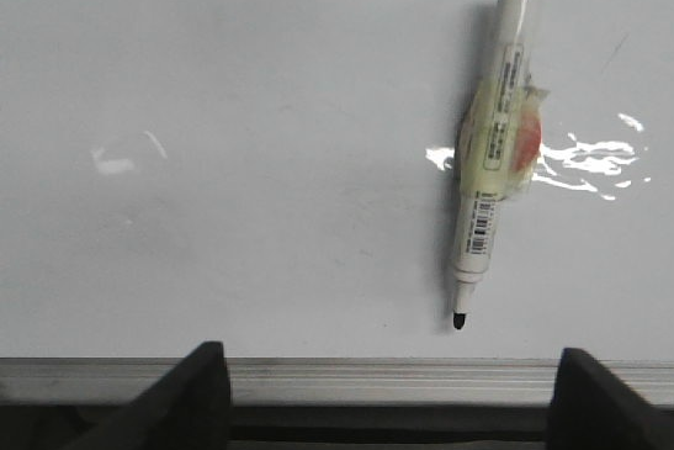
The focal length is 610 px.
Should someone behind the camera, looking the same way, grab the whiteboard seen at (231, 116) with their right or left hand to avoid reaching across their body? Left.
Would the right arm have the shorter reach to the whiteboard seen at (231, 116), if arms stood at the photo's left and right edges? No.
